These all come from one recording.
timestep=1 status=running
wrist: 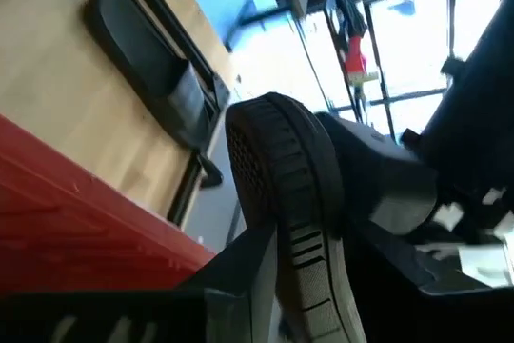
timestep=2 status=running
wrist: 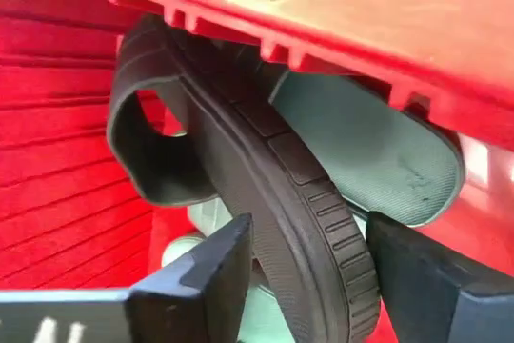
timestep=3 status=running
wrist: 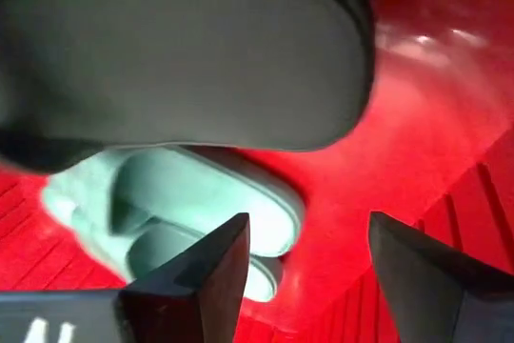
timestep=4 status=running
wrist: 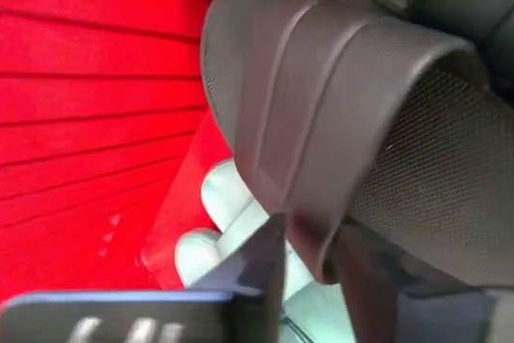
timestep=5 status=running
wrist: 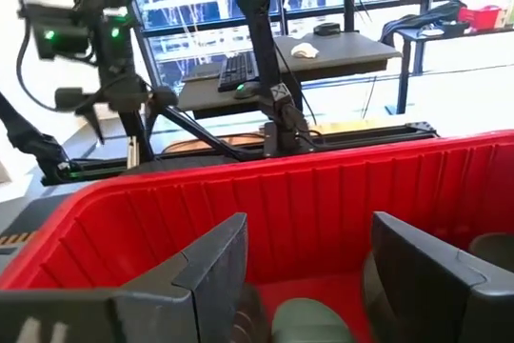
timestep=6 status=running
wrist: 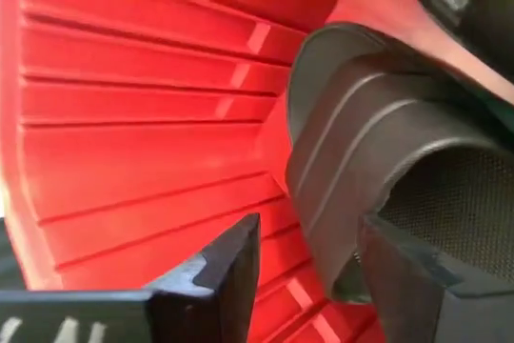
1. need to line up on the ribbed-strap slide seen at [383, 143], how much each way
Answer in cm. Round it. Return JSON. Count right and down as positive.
{"right_cm": 3, "down_cm": -3}
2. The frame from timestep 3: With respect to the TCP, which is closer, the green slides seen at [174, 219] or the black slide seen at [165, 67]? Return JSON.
{"answer": "black slide"}
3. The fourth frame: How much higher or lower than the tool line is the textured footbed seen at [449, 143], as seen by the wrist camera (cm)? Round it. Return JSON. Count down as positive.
{"down_cm": -3}
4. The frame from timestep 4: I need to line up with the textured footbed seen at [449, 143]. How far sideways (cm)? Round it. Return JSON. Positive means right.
{"right_cm": 5}
